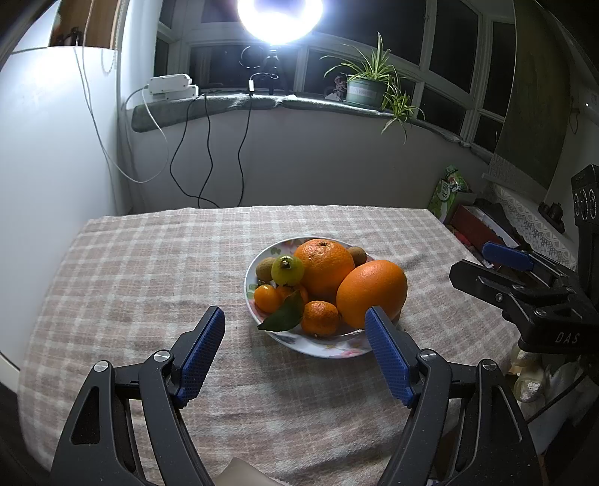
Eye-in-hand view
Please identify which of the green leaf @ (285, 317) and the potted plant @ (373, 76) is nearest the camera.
green leaf
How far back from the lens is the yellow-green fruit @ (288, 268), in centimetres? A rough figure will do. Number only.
22
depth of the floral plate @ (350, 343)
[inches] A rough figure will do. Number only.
8
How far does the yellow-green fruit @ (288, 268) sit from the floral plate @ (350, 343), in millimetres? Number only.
97
